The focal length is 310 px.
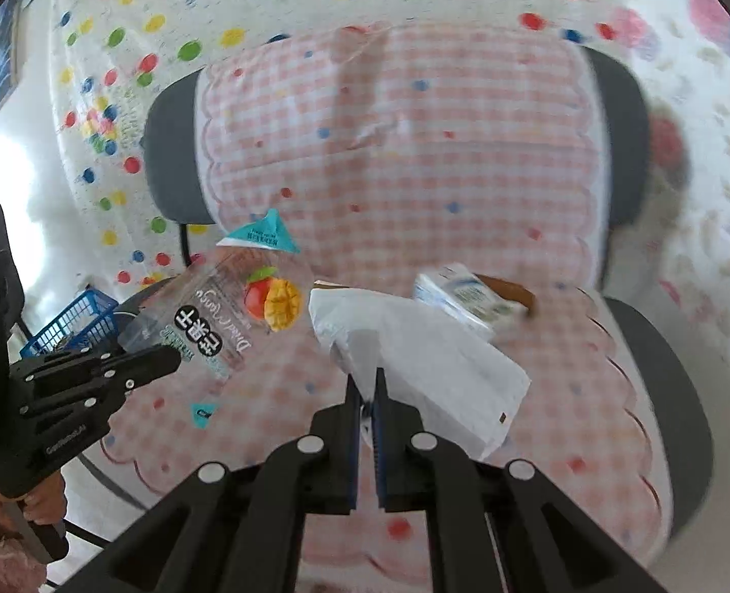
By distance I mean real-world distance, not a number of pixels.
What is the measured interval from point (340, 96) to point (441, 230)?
0.706 feet

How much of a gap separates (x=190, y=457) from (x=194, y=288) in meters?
0.152

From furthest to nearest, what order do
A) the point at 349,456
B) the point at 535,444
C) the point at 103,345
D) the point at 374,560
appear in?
the point at 103,345 > the point at 535,444 > the point at 374,560 > the point at 349,456

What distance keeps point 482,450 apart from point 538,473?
0.180 ft

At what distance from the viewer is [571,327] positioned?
309 millimetres

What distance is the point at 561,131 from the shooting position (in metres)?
0.293

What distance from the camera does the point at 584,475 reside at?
17.1 centimetres

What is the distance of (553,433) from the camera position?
0.685 feet

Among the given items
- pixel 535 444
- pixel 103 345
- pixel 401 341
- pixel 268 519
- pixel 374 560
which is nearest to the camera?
pixel 268 519

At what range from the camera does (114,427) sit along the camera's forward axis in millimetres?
235

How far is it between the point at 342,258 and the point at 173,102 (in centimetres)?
40.5

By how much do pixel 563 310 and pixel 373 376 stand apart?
0.329 metres

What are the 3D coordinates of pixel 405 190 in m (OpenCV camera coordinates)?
(0.050, -0.133, 0.376)

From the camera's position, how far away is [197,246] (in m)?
0.664

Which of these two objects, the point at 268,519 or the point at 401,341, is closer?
the point at 268,519

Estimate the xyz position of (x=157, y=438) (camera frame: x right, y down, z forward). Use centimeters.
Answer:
(-19.6, 13.3, 22.7)

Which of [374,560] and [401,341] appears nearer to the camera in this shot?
[401,341]

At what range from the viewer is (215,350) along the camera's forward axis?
187 mm

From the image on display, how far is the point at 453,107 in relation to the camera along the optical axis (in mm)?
315

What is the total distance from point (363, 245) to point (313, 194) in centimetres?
10.2

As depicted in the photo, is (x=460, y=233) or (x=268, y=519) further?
(x=460, y=233)

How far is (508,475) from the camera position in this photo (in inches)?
2.47

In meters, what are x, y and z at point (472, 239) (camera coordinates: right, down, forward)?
(0.143, -0.076, 0.395)
